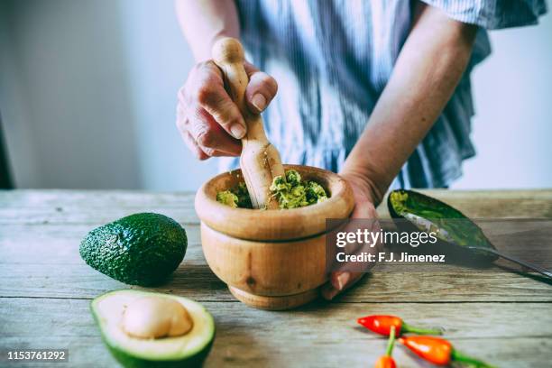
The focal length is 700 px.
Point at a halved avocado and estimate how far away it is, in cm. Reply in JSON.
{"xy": [440, 223], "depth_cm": 66.9}
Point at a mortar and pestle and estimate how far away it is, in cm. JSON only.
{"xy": [271, 233], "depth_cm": 54.8}
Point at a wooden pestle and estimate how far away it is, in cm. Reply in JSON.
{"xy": [255, 136], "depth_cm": 64.1}
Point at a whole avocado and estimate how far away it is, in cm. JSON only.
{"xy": [136, 248], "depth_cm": 60.6}
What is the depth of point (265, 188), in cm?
61.9
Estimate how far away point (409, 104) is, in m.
0.76
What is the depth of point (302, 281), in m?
0.57
